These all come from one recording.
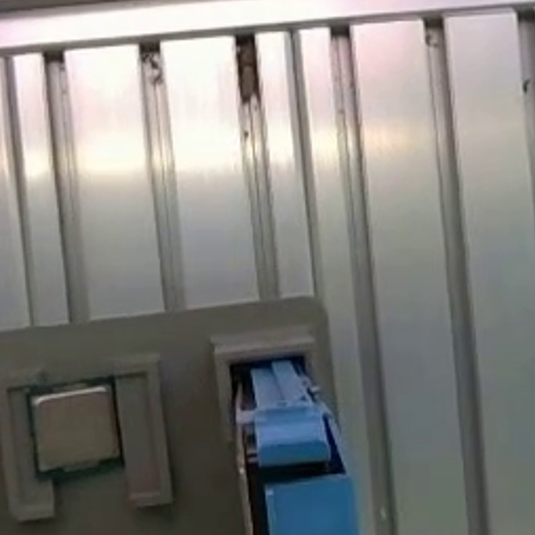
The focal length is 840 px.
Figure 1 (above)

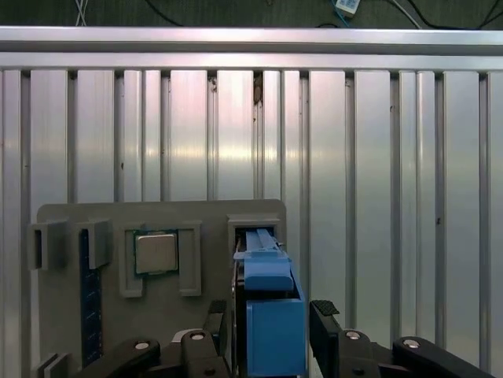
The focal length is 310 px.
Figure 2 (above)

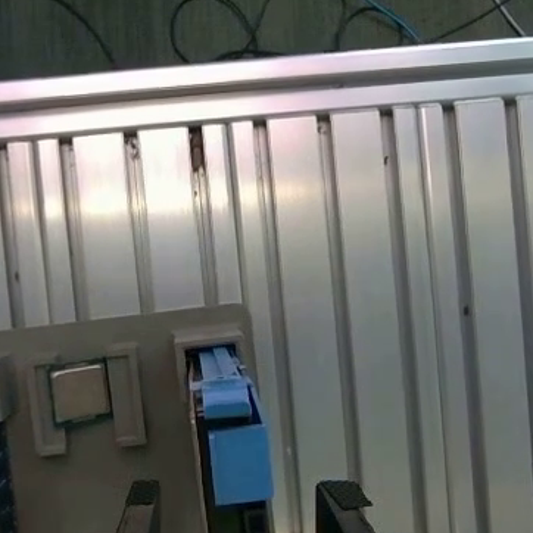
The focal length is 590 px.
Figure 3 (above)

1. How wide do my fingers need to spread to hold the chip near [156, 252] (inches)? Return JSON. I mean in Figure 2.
{"estimate_in": 1.3}
